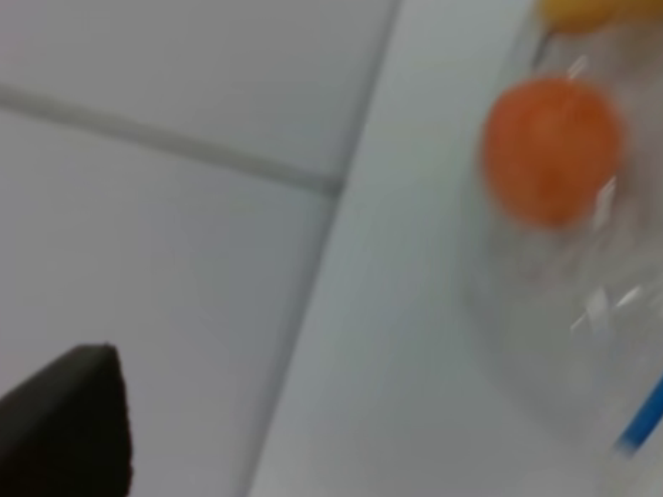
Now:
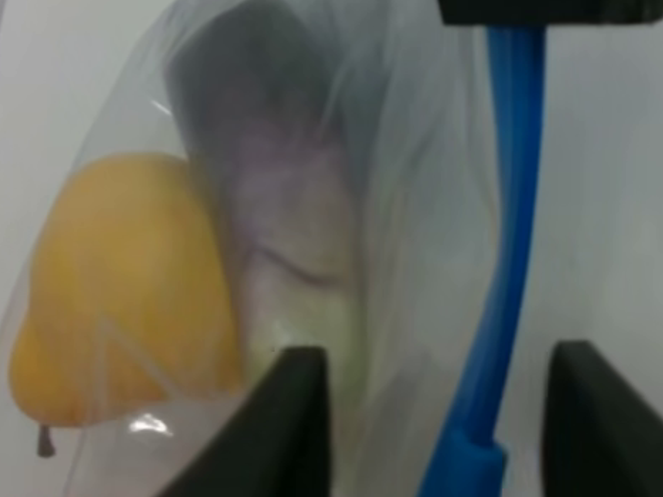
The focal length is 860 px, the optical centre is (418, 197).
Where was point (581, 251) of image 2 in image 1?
out of view
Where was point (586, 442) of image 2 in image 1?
on the gripper
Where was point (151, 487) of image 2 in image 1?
[634, 108]
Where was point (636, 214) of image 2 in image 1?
out of view
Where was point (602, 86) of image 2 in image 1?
out of view
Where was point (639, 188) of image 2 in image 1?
out of view
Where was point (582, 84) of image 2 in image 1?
out of view
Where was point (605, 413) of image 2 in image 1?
on the gripper
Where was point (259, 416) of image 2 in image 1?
on the gripper
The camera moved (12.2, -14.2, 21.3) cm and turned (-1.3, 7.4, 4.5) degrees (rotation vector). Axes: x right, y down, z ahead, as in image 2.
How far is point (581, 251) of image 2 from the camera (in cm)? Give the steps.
In image 1: out of view, so can't triangulate
Depth ≈ 20.4 cm
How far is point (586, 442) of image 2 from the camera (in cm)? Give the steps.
In image 1: it moves with the camera, so can't triangulate
Depth ≈ 9.9 cm
